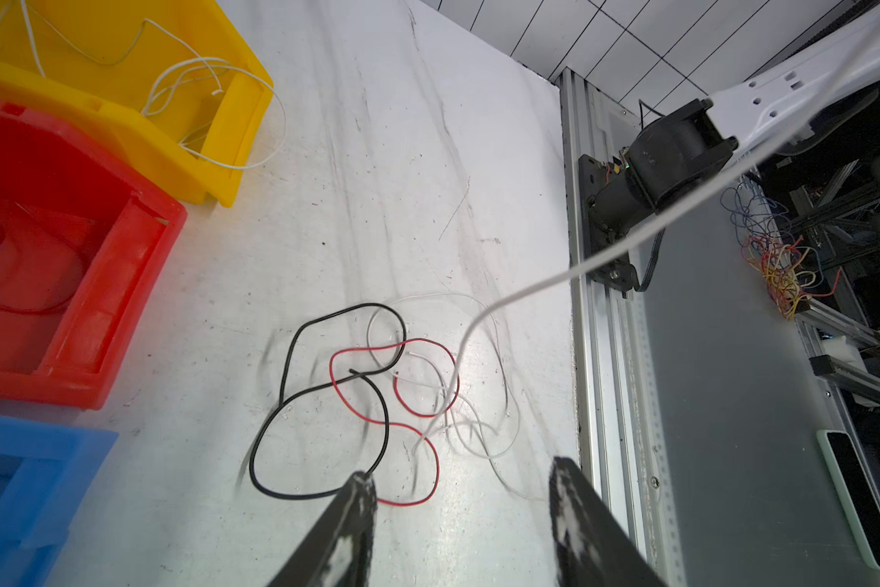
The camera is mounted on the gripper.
lateral delta fingertips to the red bin at pixel column 67, row 227
Estimate: 23.0 centimetres left.
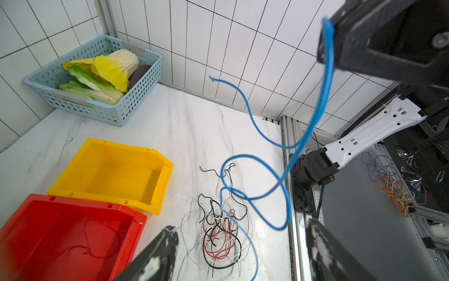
lateral delta fingertips to the yellow bin at pixel column 113, row 173
Estimate: 28.7 centimetres left.
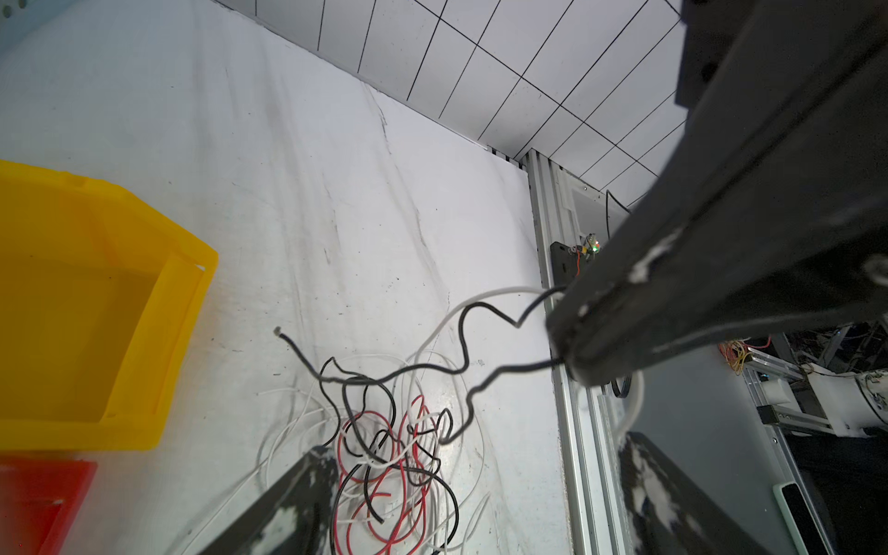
lateral delta fingertips to the yellow bin at pixel column 106, row 274
Estimate: 22.9 centimetres left.
